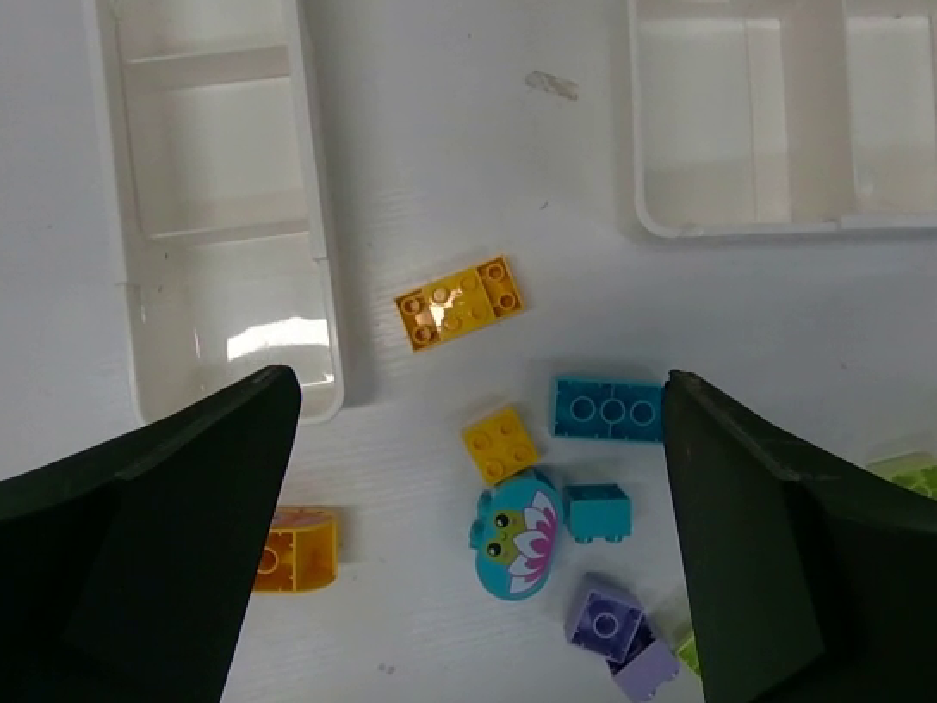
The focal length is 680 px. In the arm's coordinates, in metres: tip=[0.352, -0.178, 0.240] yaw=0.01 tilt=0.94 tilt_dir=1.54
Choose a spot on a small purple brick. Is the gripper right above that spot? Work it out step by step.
Small purple brick: pixel (605, 621)
Going straight down, the gripper lands at: (462, 364)
Error right in the image: about 0.077 m
Error up in the image: about -0.135 m
Image right, in the arm's axes = (cos(yaw), sin(yaw)) = (cos(0.01), sin(0.01)) = (1.000, 0.010)
Image up, in the arm's axes = (-sin(yaw), cos(yaw)) = (-0.010, 1.000)
Move = error right * image right + error up * image up = 0.077 * (1.000, 0.010) + (-0.135) * (-0.010, 1.000) = (0.078, -0.134) m
New position = tip + move = (0.352, -0.178) + (0.078, -0.134) = (0.430, -0.312) m
Length of the move = sqrt(0.078^2 + (-0.134)^2) = 0.155 m
Lined up (within 0.02 m)? 0.155 >= 0.02, so no
